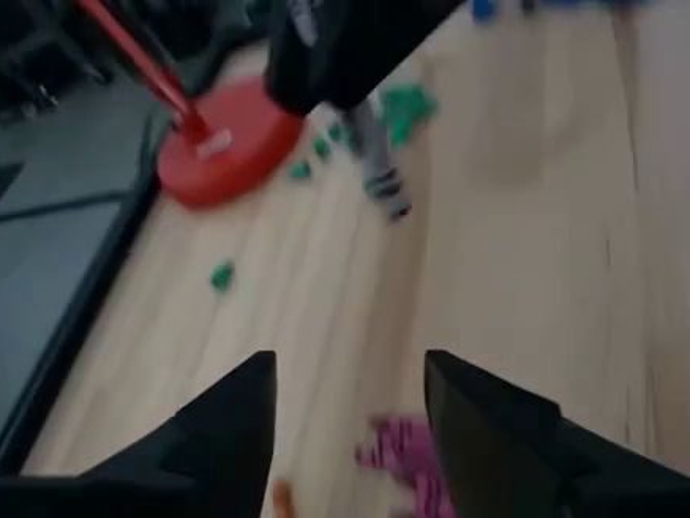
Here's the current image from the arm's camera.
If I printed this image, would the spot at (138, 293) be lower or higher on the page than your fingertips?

Higher

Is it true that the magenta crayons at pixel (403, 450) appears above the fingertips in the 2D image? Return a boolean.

False

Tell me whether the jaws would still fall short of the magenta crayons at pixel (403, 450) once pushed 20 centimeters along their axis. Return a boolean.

False

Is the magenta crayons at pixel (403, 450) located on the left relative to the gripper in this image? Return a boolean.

False

